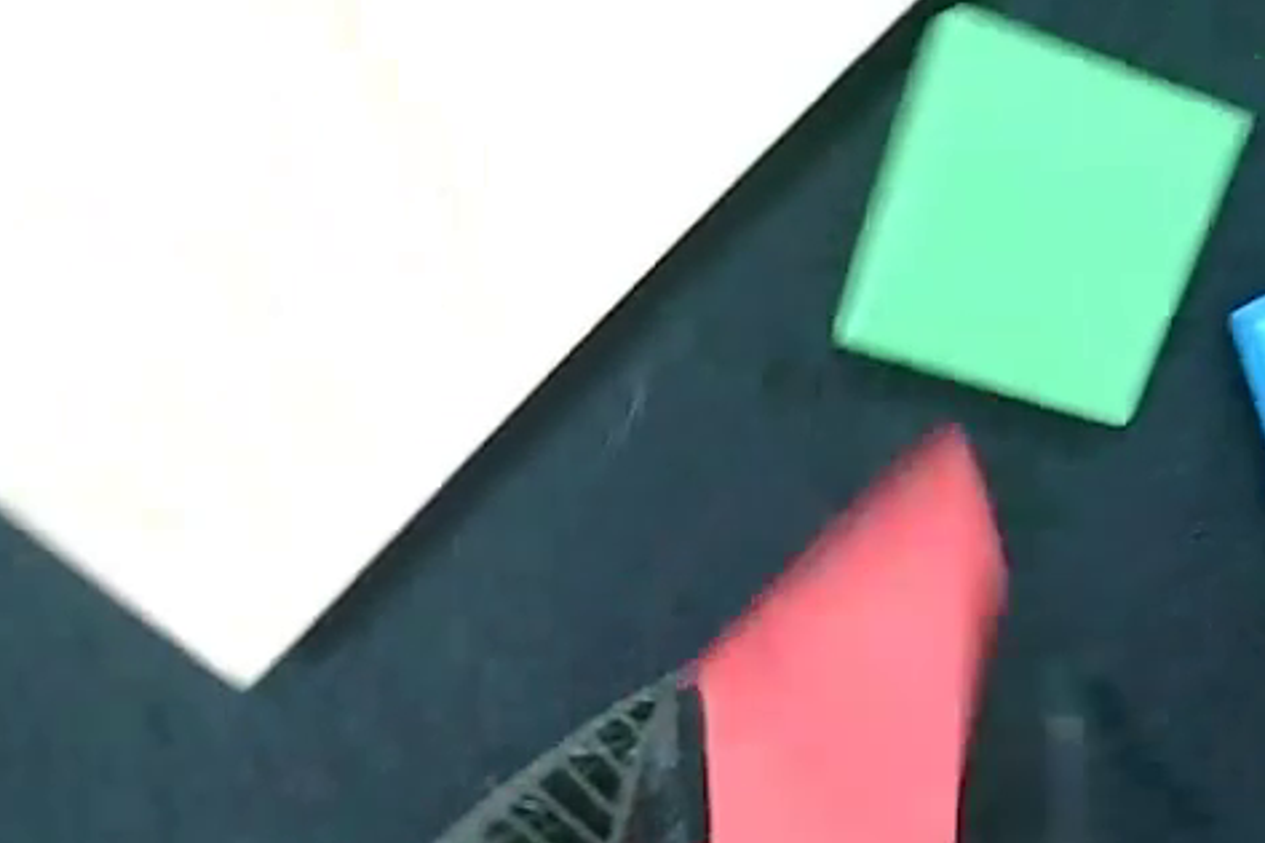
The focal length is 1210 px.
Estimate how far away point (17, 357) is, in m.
0.131
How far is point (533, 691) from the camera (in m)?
0.153
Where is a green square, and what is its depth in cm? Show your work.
Location: (1049, 191)
Edges: (974, 384), (1098, 53)
Span in pixels = √((1098 - 974)² + (384 - 53)²) = 353 px
Real span ≈ 3.7 cm
Depth = focal length · real span / span in pixels = 1210 · 3.7 / 353 = 12.7 cm
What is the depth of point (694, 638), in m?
0.153
